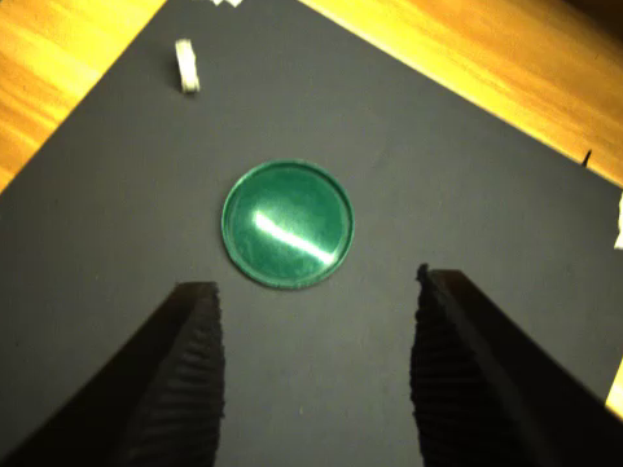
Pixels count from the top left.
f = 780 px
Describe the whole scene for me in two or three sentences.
A round green lid-like object with a raised rim lies on a dark grey surface, with a bright streak of light reflecting off it. A small whitish piece sits near the upper left, and wood shows at the corners. Two dark ridged gripper fingers reach in from the bottom of the view.

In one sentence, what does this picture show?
A gripper's two open fingers are over a dark mat on a wooden surface, with a green disc-like object and a small pale piece on the mat.

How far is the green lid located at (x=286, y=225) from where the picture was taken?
around 39.6 cm

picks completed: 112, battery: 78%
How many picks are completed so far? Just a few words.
112 picks

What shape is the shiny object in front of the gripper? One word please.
Round

